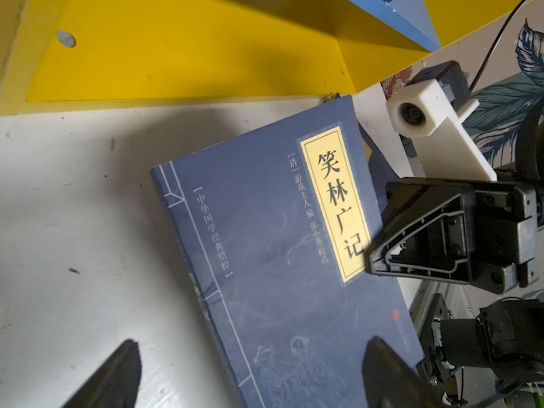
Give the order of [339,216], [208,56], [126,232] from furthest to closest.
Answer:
[208,56], [339,216], [126,232]

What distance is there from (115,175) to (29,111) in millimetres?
53

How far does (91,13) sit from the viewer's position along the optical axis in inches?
6.81

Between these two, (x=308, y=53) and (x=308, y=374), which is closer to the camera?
(x=308, y=374)

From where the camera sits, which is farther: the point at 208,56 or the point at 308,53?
the point at 308,53

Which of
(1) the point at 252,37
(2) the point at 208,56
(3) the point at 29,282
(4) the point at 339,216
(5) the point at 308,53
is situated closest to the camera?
(3) the point at 29,282

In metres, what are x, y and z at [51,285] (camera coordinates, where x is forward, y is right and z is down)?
(0.141, -0.108, 0.037)

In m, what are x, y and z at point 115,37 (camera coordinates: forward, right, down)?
(0.183, -0.104, -0.103)

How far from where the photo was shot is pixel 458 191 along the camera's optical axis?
0.213m

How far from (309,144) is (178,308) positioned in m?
0.127

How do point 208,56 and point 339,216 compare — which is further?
point 208,56

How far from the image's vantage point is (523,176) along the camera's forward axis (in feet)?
0.827

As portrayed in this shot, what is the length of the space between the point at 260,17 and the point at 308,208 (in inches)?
10.07

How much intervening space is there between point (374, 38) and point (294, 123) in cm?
39.7

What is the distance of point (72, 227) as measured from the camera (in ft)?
0.501

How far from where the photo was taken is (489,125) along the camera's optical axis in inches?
25.93

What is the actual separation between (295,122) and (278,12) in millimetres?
271

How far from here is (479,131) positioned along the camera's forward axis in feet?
2.203

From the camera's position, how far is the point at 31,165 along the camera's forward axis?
0.143m

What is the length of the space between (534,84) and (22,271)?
819mm

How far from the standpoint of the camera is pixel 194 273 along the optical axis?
5.99 inches

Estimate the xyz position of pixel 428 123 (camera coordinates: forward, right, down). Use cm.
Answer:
(21.3, 10.8, -5.3)

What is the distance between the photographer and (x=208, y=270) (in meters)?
0.155
